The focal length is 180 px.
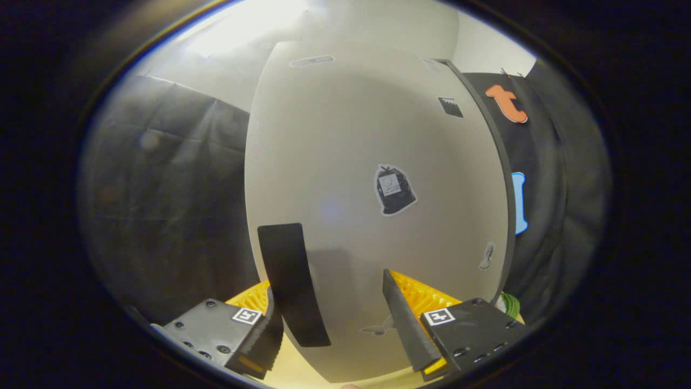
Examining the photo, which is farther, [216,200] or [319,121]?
[216,200]

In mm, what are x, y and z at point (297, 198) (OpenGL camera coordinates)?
(-48, 4, -157)

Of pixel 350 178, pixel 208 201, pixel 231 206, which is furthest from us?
pixel 231 206

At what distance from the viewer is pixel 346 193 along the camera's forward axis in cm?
16.4

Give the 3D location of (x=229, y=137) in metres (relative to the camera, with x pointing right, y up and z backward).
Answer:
(-0.546, 0.333, -0.616)

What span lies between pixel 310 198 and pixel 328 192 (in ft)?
0.059

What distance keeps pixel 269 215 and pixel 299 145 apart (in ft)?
0.272

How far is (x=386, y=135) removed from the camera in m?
0.179

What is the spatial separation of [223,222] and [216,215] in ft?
0.152

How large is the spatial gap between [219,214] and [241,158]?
31.4cm

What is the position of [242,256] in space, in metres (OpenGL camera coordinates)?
(-0.482, -0.282, -0.654)

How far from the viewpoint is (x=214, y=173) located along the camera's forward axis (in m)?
0.565

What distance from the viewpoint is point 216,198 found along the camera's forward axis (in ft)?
1.879

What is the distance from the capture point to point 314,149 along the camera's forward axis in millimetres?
165

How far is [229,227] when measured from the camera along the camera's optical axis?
0.621 m

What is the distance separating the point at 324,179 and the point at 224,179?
69.0 centimetres

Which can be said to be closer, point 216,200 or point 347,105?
point 347,105

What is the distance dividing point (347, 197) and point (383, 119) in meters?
0.114

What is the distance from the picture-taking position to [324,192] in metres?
0.161

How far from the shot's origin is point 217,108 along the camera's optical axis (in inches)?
20.39

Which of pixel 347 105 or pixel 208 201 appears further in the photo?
pixel 208 201

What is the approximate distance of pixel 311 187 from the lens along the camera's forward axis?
0.525 feet

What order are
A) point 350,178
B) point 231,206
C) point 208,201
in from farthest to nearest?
point 231,206 > point 208,201 > point 350,178
